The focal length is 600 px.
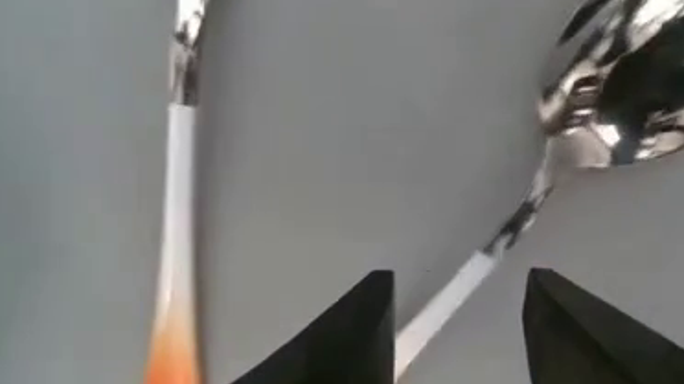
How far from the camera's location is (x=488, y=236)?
0.13m

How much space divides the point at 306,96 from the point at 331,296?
0.154 ft

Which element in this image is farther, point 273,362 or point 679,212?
point 679,212

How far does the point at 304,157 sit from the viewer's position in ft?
0.42

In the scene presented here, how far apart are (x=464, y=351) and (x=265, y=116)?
0.07 meters

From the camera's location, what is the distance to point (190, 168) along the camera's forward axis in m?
0.13

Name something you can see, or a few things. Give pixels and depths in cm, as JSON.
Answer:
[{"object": "fork", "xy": [182, 100], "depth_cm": 12.6}]

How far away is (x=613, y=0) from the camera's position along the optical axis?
0.337ft

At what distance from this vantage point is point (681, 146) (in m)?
0.11

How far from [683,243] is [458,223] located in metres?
0.05

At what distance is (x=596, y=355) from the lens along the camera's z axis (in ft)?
0.23

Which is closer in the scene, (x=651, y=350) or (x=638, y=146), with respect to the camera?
(x=651, y=350)

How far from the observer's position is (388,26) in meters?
0.11

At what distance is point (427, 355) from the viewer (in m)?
0.14

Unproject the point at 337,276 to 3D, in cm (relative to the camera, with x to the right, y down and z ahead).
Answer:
(-0.1, 1.9, 13.7)

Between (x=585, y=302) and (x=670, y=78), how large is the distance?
1.75 inches

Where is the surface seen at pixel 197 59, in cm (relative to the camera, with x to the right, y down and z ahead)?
(-2.9, -2.7, 12.3)
